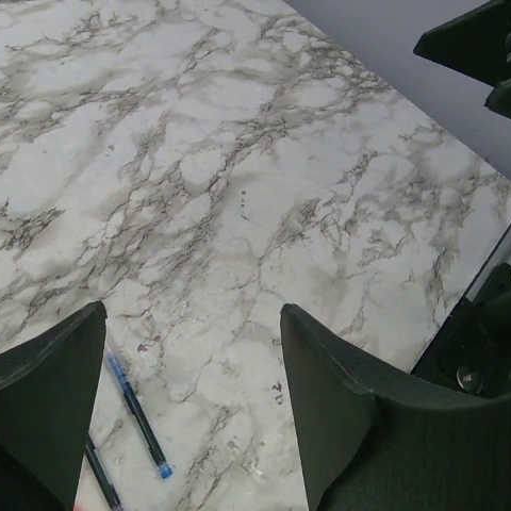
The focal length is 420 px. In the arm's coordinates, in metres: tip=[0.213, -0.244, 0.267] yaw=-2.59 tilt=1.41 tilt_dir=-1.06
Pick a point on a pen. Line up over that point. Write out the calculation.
Pen: pixel (113, 359)
Where the gripper would land: (143, 425)
Error right in the image ≈ -0.031 m
Error up in the image ≈ 0.055 m
Image right, in the arm's axes = (cos(yaw), sin(yaw)) = (cos(-2.59), sin(-2.59)) = (-0.852, -0.524)
Image up, in the arm's axes = (-sin(yaw), cos(yaw)) = (0.524, -0.852)
Move = error right × image right + error up × image up = -0.031 × (-0.852, -0.524) + 0.055 × (0.524, -0.852) = (0.055, -0.031) m
New position = tip + move = (0.213, -0.244) + (0.055, -0.031) = (0.268, -0.275) m
Distance to move = √(0.055² + (-0.031)²) = 0.063 m
Lined up already (within 0.02 m)? 0.063 ≥ 0.02, so no
